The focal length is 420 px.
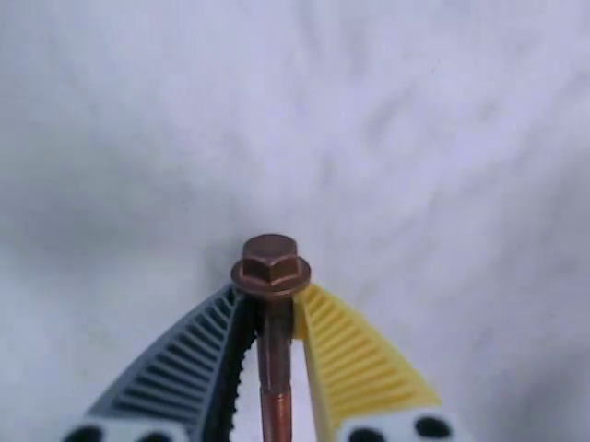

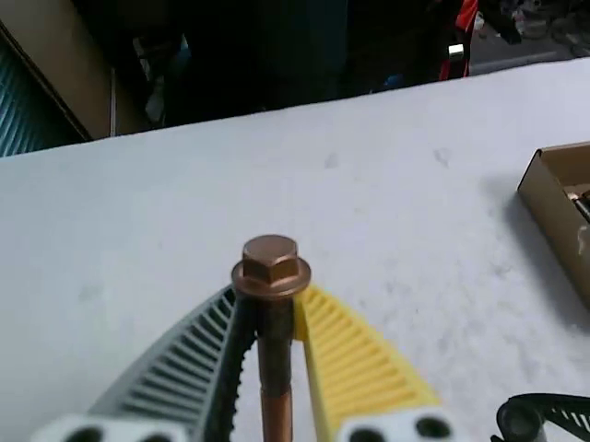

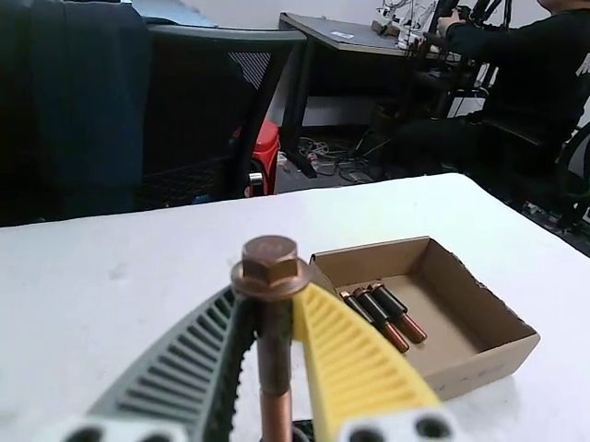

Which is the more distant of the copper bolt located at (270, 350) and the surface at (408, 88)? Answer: surface at (408, 88)
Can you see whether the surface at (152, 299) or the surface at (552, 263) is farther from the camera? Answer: surface at (552, 263)
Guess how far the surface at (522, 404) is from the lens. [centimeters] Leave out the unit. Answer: 34.2
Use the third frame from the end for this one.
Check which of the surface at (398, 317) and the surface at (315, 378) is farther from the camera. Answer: surface at (398, 317)
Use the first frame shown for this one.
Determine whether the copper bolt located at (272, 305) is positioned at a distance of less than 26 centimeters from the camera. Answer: yes
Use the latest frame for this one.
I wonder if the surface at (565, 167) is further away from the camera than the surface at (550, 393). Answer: yes
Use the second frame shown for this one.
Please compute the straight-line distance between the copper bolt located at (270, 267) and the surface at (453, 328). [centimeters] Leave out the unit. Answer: 23.5
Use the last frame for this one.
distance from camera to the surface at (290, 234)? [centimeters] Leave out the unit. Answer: 45.9
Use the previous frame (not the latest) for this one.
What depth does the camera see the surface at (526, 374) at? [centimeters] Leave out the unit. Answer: 28.0
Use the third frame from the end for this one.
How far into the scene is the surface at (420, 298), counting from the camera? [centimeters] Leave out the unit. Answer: 13.5
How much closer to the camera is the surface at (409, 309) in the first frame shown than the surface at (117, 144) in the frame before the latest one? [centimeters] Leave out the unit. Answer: 28.1
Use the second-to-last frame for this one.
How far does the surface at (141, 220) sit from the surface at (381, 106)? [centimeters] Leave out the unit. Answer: 27.0
